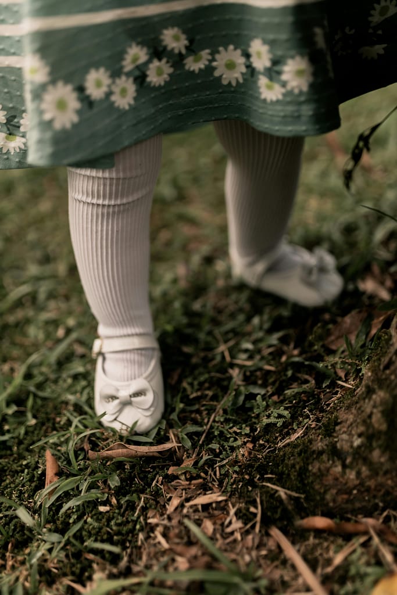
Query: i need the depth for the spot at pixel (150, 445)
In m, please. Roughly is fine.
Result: 0.76 metres
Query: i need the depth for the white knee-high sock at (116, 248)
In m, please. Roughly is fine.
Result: 0.73 metres
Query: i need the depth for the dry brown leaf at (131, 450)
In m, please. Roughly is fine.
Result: 0.74 metres
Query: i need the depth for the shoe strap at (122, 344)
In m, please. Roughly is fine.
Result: 0.78 metres
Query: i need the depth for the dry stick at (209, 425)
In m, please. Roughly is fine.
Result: 0.77 metres
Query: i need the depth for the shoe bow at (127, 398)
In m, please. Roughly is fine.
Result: 0.77 metres
